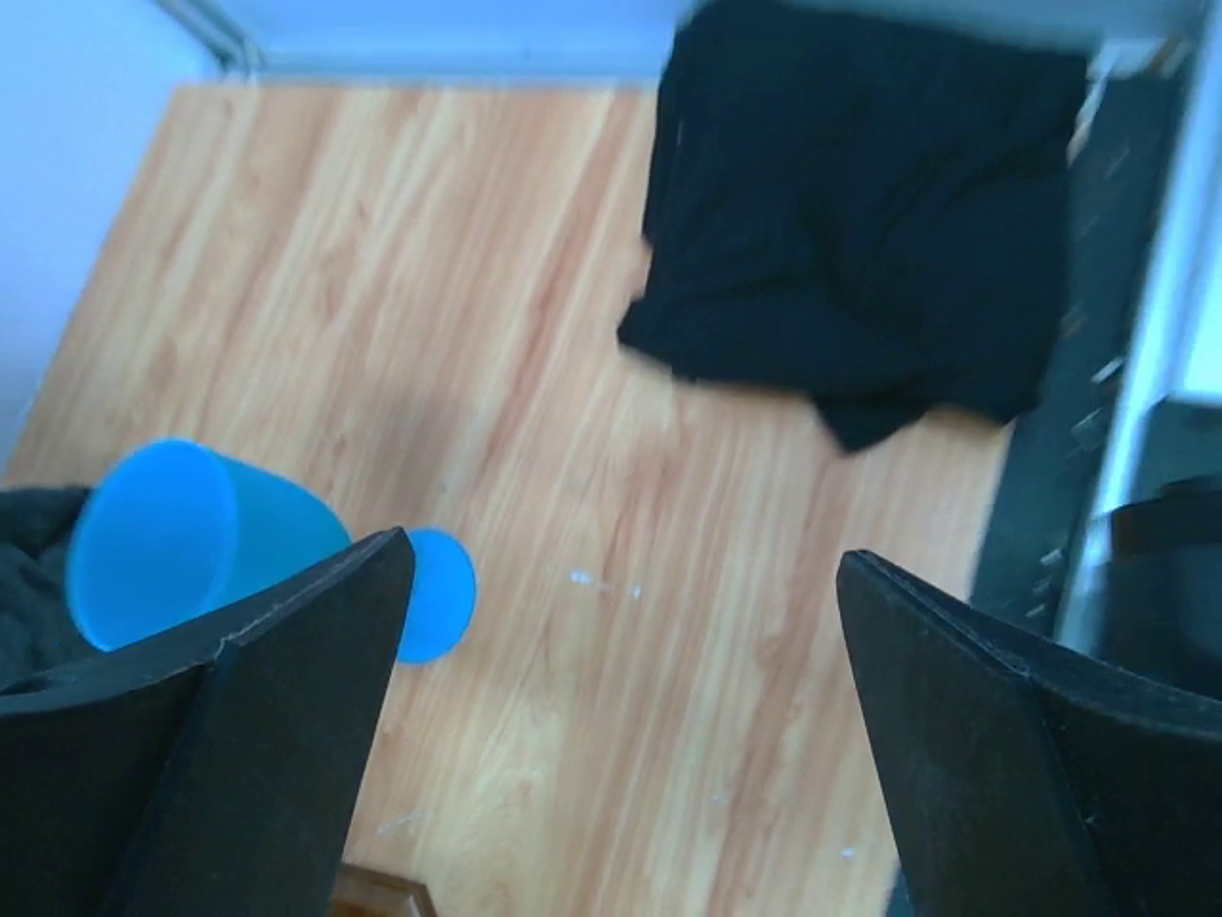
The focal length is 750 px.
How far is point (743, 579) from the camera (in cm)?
35.7
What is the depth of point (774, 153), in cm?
36.5
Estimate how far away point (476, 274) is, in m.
0.465
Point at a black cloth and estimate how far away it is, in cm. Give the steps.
Location: (860, 201)
Edges: (647, 197), (1067, 268)
Apparent size = sqrt((1067 - 647)^2 + (268 - 197)^2) = 426 px
Real size ≈ 21.1 cm
Depth = focal length * real size / apparent size = 750 * 21.1 / 426 = 37.1 cm
